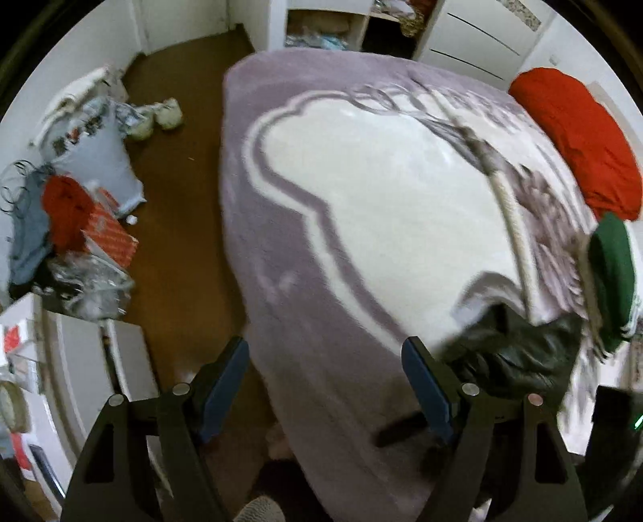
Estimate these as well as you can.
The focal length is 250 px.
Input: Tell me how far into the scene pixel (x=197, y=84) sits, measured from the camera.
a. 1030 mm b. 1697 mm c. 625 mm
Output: a
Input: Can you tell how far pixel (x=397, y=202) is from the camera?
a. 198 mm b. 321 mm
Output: b
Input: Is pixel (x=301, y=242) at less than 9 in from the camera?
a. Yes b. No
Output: b
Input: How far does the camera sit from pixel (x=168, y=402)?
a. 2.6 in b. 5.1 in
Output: a
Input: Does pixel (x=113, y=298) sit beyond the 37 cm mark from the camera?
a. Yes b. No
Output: a
